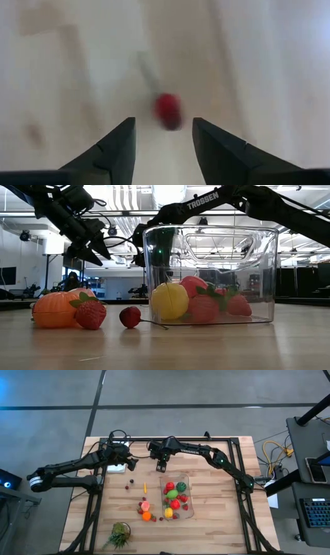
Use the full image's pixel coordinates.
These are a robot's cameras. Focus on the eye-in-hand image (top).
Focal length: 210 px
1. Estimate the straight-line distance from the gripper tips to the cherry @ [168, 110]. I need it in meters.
about 0.028 m
